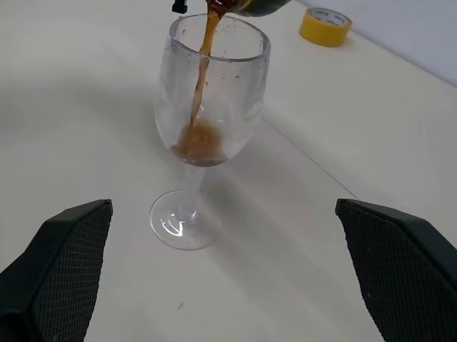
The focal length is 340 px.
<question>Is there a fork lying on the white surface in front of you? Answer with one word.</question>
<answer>No</answer>
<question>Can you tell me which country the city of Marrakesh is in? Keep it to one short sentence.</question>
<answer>Marrakesh is in Morocco.</answer>
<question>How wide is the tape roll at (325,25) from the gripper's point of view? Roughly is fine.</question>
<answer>90 mm</answer>
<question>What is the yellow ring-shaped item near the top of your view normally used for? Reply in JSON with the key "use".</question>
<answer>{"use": "sticking things together or sealing packages"}</answer>
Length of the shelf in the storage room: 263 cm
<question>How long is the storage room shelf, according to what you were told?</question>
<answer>It is 263 cm long.</answer>
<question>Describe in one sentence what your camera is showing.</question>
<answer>A brown liquid is being poured into a clear stemmed glass on a white surface, with a roll of yellow tape behind it and two dark gripper fingers at the sides.</answer>
